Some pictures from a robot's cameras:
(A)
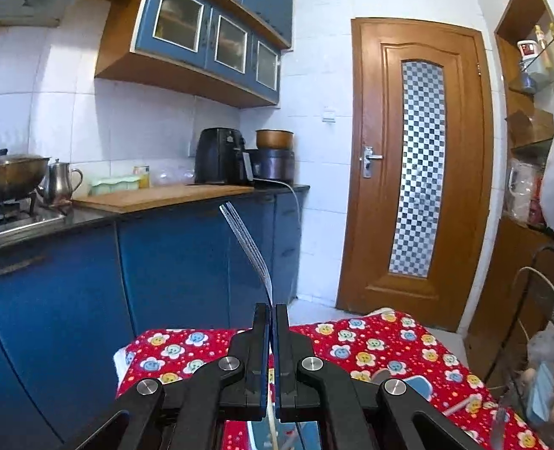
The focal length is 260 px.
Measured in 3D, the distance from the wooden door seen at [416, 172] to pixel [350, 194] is 0.42 m.
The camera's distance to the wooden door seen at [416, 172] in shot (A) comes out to 1.33 m.
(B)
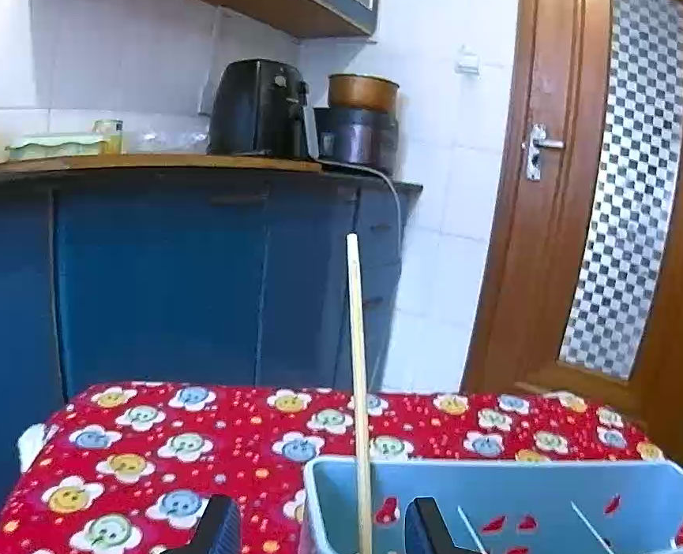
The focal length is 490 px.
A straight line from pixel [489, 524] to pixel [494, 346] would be 1.42 m long.
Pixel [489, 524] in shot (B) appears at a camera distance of 0.18 m.
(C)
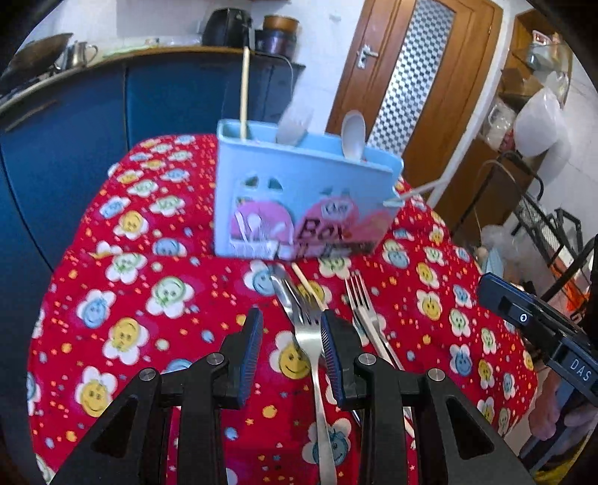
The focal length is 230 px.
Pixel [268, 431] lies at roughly 0.12 m from the camera.
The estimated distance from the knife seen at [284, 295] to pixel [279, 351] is 0.05 m.
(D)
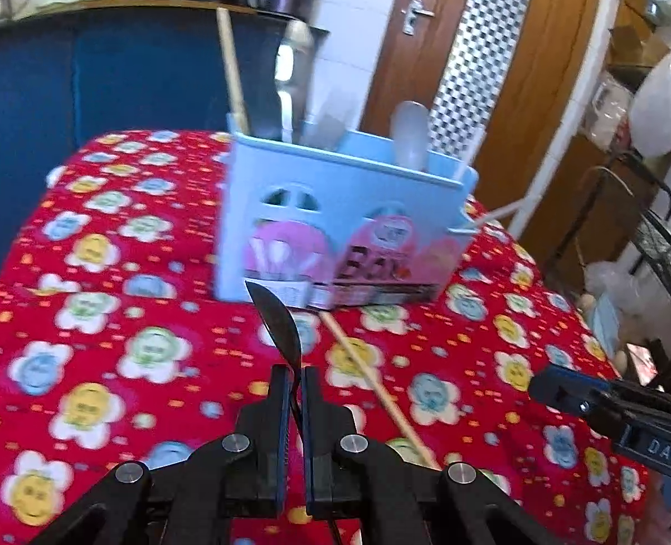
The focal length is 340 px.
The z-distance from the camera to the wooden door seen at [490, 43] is 1.13 m.
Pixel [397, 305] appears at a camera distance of 0.27 m.
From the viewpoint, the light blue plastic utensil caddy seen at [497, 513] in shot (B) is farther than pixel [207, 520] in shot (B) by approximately 0.09 m.
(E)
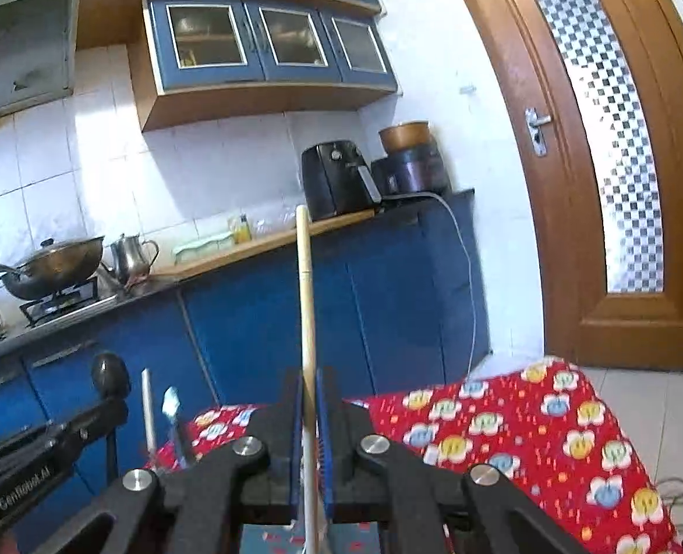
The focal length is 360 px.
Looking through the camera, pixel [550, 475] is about 0.25 m away.
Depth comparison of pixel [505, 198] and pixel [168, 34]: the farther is pixel [505, 198].
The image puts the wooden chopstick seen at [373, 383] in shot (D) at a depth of 0.20 m.
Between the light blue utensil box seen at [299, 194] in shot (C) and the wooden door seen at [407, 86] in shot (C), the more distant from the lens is the wooden door.
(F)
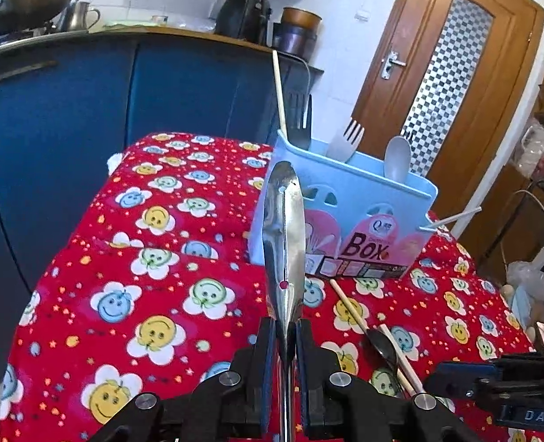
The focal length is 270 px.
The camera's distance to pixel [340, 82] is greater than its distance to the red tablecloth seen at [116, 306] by 1.29 m.
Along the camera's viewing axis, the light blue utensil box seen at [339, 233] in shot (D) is 0.21 m out.
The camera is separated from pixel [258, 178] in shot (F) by 0.40 m.
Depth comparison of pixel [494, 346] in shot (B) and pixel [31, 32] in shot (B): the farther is pixel [494, 346] in shot (B).
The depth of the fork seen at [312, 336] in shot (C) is 0.17 m.
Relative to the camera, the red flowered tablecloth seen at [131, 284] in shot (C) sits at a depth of 0.17 m.
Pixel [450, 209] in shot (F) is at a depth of 1.41 m.
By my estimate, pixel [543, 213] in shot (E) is 1.22 m from the camera.
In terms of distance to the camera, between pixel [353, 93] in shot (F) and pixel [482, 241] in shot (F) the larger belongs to pixel [353, 93] in shot (F).
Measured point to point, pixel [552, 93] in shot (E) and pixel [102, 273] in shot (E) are 1.70 m apart.
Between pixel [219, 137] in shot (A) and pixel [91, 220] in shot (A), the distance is 0.82 m.
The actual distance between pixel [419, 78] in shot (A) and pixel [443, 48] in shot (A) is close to 0.29 m.
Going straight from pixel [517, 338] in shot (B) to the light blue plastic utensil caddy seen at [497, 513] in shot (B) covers 1.41 m.
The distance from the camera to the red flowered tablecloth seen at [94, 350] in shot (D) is 0.16 m.
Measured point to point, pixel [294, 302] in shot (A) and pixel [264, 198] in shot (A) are 0.88 m apart.
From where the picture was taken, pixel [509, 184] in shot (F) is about 0.98 m away.
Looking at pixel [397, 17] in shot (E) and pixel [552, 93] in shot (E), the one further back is pixel [397, 17] in shot (E).
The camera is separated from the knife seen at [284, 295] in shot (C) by 0.19 m.
